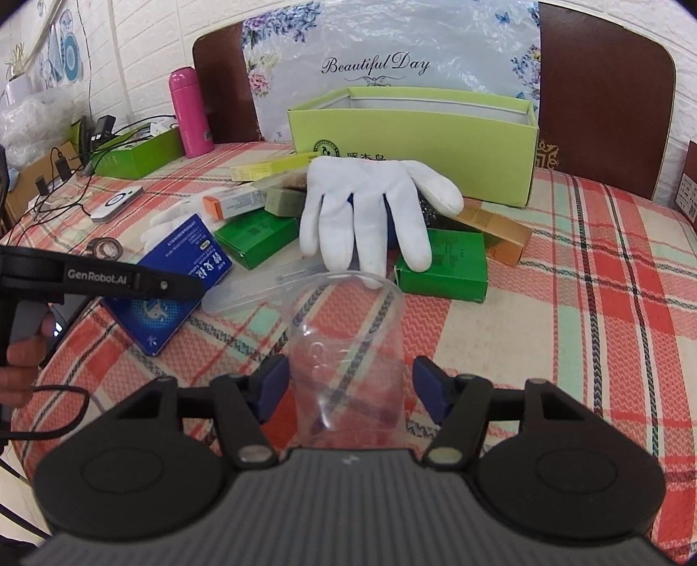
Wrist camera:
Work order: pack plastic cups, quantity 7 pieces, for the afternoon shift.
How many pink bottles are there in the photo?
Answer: Just one.
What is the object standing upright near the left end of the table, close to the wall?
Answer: It is a pink bottle.
How far away from the viewer does the open lime-green box at x=414, y=139 sit?
Answer: 30.2 centimeters
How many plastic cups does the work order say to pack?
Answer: The work order says to pack 7 pieces.
Give me the depth of the surface at x=583, y=79.
Answer: 27.6 centimeters
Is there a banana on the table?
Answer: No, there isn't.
